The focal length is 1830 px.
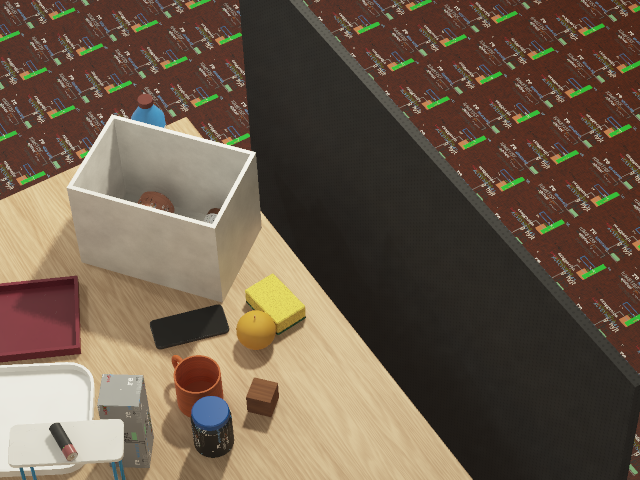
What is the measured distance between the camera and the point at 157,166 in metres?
3.593

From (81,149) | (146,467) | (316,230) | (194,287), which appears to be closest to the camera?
(146,467)

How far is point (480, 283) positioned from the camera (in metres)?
3.231

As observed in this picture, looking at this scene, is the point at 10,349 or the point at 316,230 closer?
the point at 10,349

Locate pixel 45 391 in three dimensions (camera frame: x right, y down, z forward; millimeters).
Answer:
(-507, 280, 3387)

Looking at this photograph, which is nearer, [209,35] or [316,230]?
[316,230]

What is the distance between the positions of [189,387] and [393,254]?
483 mm

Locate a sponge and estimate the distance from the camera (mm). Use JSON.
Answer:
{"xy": [276, 303], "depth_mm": 3461}

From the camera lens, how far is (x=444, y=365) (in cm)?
356.0

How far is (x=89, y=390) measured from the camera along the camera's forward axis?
338.5cm

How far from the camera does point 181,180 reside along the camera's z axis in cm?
359.8

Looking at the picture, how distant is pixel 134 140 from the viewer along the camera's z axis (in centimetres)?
355.8

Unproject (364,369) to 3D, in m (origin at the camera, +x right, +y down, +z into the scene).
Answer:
(0.083, 0.240, 3.403)

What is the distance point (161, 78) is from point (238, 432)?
2008mm

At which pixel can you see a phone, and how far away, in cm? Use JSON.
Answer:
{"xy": [189, 326], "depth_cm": 346.8}

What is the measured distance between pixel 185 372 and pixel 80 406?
0.667 ft

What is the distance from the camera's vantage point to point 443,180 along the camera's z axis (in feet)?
10.435

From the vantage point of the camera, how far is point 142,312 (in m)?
3.503

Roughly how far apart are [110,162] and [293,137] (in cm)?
40.6
